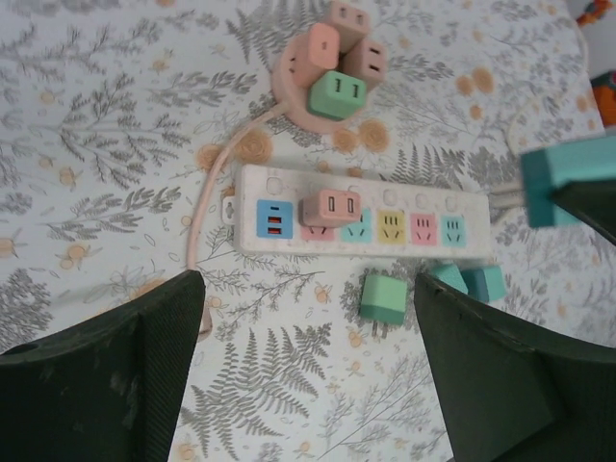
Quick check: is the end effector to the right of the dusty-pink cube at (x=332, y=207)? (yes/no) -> No.
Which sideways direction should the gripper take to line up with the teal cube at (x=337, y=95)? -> Right.
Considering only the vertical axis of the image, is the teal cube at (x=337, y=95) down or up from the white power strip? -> Up.
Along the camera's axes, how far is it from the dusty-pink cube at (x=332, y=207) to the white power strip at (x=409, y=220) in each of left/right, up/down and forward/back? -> 8.8 cm to the right; 0.9 cm down; 8.6 cm forward.
